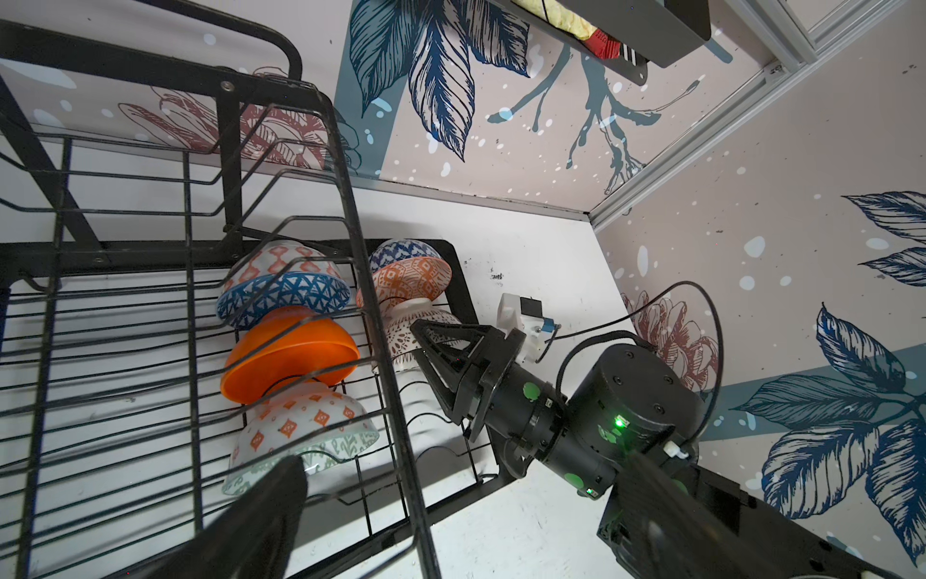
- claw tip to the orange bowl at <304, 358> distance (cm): 28.3
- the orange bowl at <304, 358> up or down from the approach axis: down
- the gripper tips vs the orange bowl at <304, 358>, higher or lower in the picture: lower
